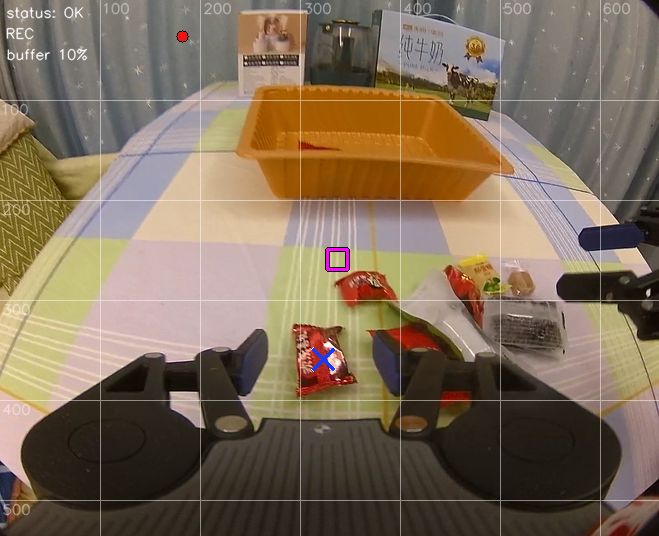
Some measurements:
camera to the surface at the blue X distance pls 17.3 cm.
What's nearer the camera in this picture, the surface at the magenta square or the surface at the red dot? The surface at the magenta square.
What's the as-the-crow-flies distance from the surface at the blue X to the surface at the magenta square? 9.8 cm.
